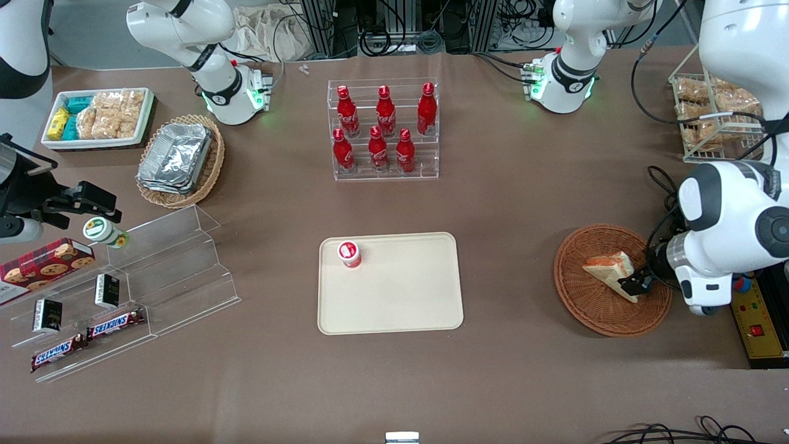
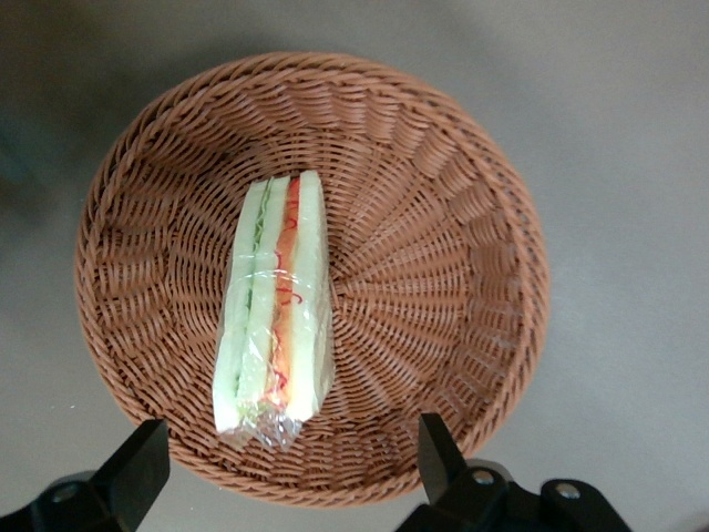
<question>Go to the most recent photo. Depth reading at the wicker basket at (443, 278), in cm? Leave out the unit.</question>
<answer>29.8</answer>
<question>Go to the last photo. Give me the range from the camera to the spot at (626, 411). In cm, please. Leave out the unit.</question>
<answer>33.3</answer>
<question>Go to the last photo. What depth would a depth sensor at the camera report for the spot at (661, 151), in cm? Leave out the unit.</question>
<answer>28.5</answer>
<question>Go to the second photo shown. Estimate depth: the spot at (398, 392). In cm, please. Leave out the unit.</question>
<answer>32.1</answer>
